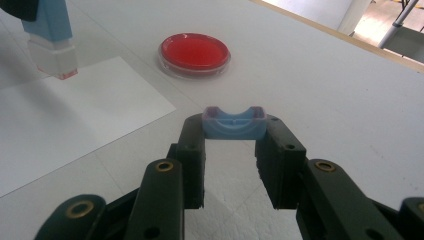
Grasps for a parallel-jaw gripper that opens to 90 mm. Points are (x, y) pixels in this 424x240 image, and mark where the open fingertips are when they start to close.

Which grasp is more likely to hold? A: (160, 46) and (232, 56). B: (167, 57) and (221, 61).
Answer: A

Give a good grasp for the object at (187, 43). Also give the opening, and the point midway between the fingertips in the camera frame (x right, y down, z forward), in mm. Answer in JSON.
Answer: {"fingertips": [[154, 55], [234, 63]], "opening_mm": 90, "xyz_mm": [-19, -68, 246]}

